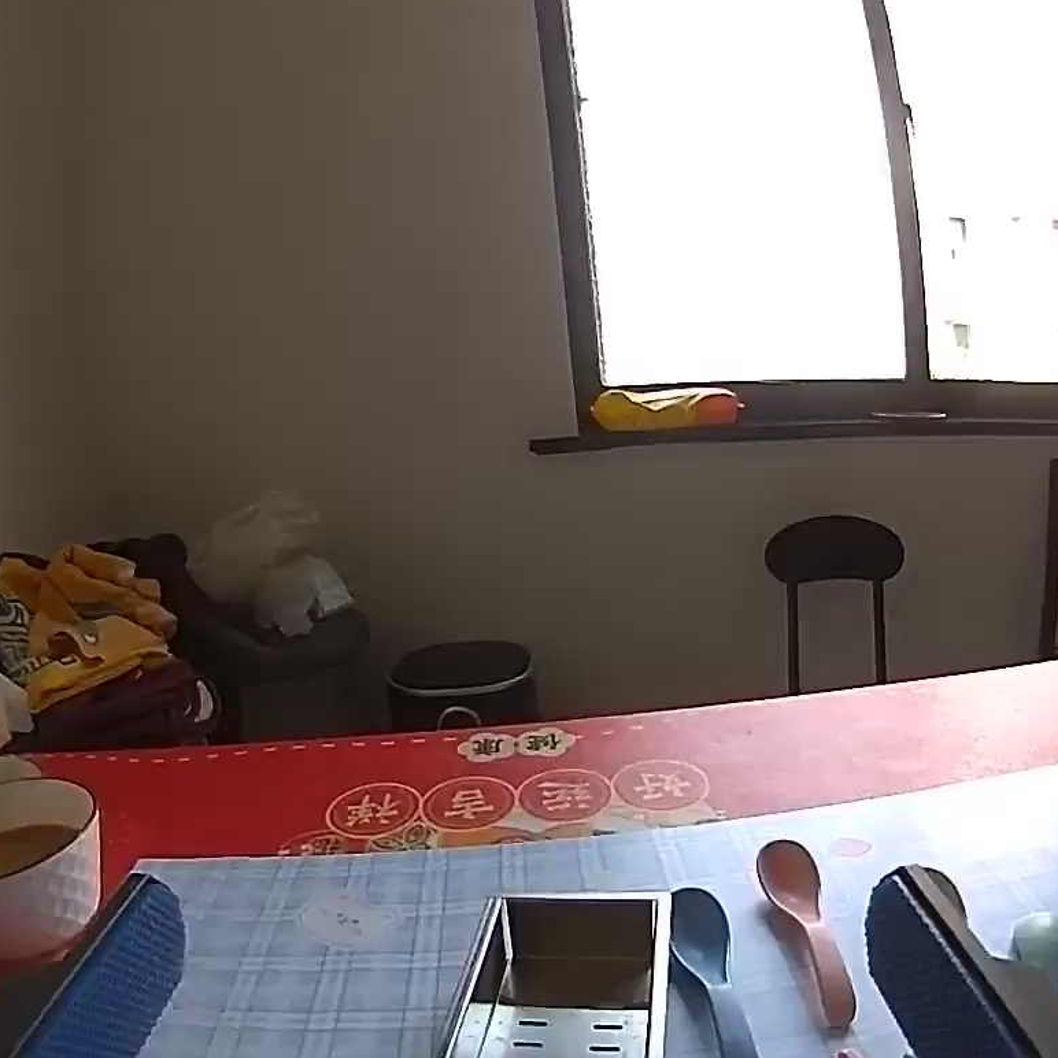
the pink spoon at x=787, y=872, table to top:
1.9 cm
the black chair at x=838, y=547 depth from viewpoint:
137.1 cm
